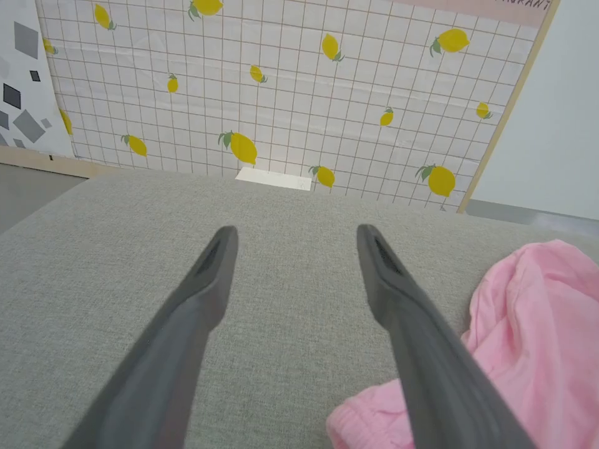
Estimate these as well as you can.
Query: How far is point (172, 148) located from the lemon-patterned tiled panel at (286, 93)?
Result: 39.8cm
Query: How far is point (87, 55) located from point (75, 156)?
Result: 35.2cm
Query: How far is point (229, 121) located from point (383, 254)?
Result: 84.8cm
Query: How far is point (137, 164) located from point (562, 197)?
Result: 145.5cm
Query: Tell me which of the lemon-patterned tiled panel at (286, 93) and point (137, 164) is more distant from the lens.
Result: point (137, 164)
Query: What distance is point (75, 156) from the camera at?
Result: 96.9cm
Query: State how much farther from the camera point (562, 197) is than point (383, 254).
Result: 97.9cm
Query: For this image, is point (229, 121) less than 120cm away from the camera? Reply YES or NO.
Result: YES
